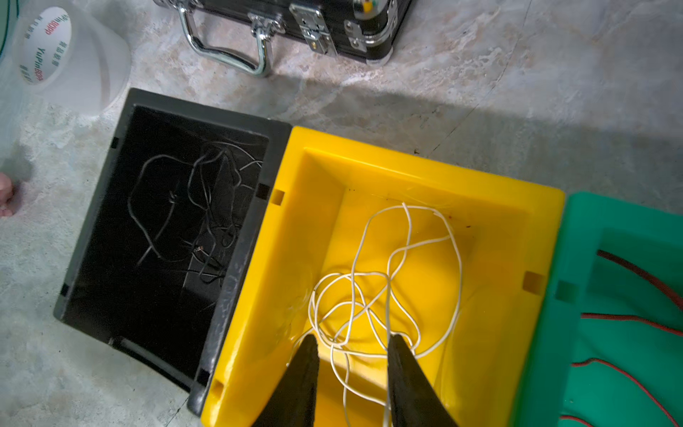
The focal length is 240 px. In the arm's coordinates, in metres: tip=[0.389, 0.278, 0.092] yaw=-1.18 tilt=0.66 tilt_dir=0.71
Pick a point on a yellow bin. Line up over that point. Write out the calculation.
Yellow bin: pixel (508, 273)
Spot straight below the gripper: (376, 303)
Error right in the picture ≈ 0.064 m
Error up in the picture ≈ 0.026 m
Picture right, in the arm's axes = (cos(yaw), sin(yaw)) = (cos(-1.18), sin(-1.18)) = (0.381, -0.925)
Picture up, in the arm's axes = (-sin(yaw), cos(yaw)) = (0.925, 0.381)
Move = error right × picture right + error up × picture up = 0.064 × (0.381, -0.925) + 0.026 × (0.925, 0.381) = (0.048, -0.049) m
Goal = tip + move = (0.389, 0.278) + (0.048, -0.049) = (0.437, 0.229) m
Length of the move = √(0.048² + (-0.049)²) = 0.069 m
Lined up before moving (within 0.02 m)? 0.069 ≥ 0.02, so no
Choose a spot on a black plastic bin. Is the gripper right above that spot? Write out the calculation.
Black plastic bin: pixel (133, 298)
Spot straight below the gripper: (376, 303)
Error right in the picture ≈ -0.164 m
Error up in the picture ≈ 0.005 m
Picture right, in the arm's axes = (cos(yaw), sin(yaw)) = (cos(-1.18), sin(-1.18)) = (0.381, -0.925)
Picture up, in the arm's axes = (-sin(yaw), cos(yaw)) = (0.925, 0.381)
Move = error right × picture right + error up × picture up = -0.164 × (0.381, -0.925) + 0.005 × (0.925, 0.381) = (-0.058, 0.154) m
Goal = tip + move = (0.389, 0.278) + (-0.058, 0.154) = (0.331, 0.432) m
Length of the move = √((-0.058)² + 0.154²) = 0.165 m
Lined up (within 0.02 m)? 0.165 ≥ 0.02, so no
